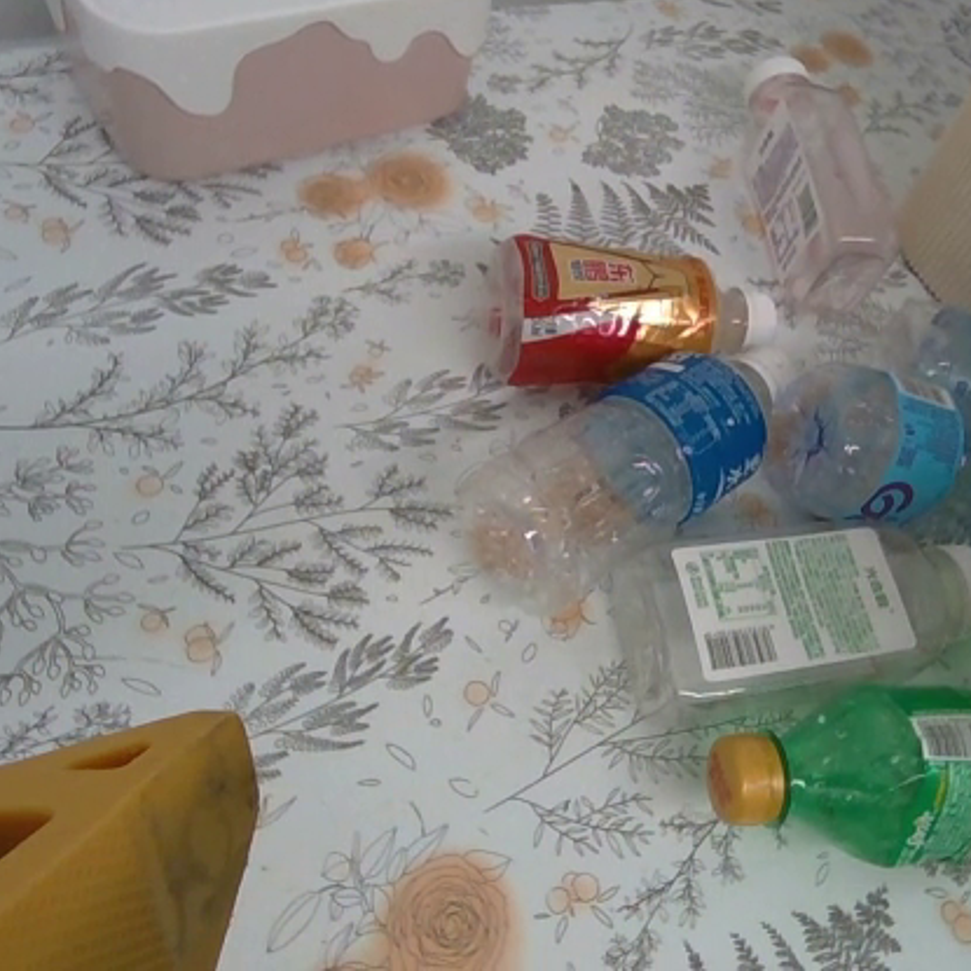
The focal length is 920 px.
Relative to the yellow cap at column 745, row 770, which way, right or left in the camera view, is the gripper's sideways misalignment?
left
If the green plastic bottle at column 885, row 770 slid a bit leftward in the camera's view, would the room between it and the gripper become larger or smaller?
smaller
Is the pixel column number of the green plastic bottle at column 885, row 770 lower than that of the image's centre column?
no
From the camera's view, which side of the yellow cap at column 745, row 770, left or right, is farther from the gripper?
right
